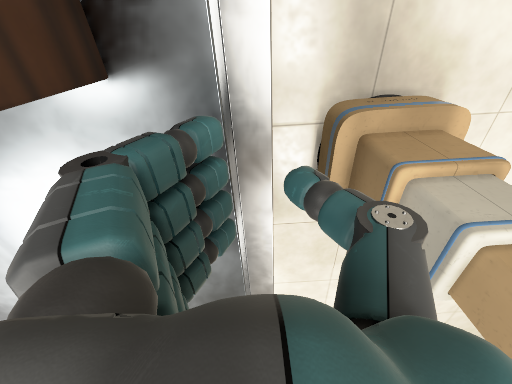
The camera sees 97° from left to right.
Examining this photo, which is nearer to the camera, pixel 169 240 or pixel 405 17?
pixel 169 240

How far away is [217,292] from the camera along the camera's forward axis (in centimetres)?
28.6

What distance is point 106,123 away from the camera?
16.3 cm

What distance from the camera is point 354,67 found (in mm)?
907

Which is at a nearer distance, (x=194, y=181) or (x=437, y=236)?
(x=194, y=181)

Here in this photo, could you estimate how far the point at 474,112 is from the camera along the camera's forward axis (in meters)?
1.03

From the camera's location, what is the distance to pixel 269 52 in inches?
7.28

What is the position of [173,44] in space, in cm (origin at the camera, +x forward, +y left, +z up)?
(13.8, 5.0, 9.0)

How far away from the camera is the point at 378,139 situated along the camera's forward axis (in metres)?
0.81

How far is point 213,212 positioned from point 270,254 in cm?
18.8

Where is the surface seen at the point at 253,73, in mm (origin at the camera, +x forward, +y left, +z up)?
(193, 2, 101)

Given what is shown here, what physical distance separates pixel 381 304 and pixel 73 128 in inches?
8.38

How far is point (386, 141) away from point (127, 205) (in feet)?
2.92

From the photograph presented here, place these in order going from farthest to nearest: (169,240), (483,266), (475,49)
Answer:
(475,49)
(483,266)
(169,240)

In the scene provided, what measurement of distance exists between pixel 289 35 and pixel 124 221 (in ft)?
3.25

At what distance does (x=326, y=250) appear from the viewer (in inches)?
59.74

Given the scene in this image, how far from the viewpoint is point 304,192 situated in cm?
15.1

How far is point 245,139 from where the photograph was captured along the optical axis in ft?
0.74

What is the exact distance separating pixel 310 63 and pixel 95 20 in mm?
919

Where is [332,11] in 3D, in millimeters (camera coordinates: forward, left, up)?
(805, -272, 641)

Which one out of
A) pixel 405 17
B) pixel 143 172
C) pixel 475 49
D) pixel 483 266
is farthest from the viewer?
pixel 475 49

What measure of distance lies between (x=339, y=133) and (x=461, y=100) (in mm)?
629

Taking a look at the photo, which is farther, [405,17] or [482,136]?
[482,136]
